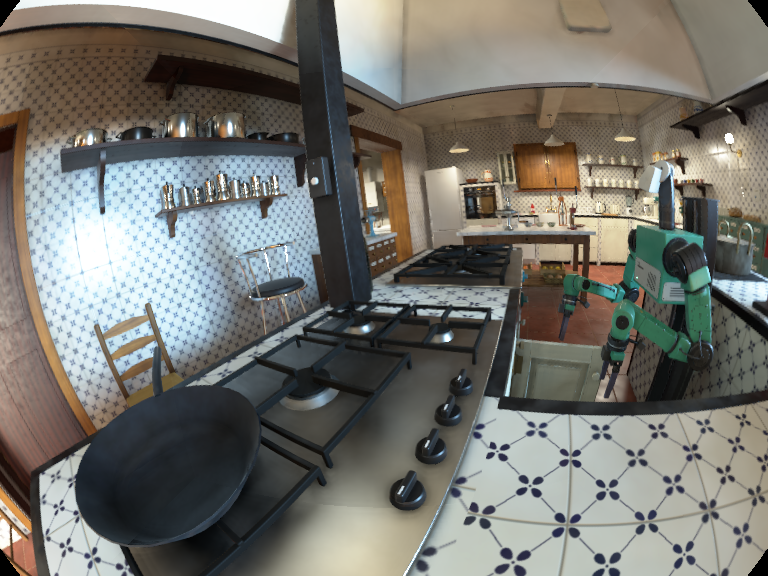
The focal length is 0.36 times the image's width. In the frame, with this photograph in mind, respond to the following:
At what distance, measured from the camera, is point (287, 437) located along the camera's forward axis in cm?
32.1

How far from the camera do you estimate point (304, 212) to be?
2.536 meters

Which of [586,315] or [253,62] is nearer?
[253,62]

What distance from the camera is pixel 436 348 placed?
1.697 ft

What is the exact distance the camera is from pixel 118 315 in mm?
1116

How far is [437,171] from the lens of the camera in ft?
15.802

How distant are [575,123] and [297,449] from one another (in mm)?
6110

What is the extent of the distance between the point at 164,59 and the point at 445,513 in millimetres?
2242

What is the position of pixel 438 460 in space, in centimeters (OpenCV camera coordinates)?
(6.6, 20.9, 29.1)

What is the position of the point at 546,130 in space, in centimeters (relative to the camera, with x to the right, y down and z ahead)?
(310.9, -301.3, 412.7)

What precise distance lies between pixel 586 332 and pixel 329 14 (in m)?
2.849

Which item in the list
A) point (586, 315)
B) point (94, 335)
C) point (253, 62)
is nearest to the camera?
point (94, 335)

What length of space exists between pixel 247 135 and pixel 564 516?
2600 mm

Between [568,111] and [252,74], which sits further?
[568,111]

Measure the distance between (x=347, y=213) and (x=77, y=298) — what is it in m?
1.613

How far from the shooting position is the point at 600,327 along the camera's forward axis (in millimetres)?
2081

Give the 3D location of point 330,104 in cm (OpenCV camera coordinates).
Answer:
(-16.5, -56.6, 72.3)

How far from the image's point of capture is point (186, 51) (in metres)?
1.172

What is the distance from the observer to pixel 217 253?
1761 millimetres

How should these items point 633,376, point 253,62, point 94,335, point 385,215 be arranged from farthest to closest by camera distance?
point 385,215, point 253,62, point 633,376, point 94,335

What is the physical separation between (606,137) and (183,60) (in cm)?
621.1

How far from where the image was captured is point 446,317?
653mm

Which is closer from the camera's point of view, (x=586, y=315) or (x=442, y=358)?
(x=442, y=358)
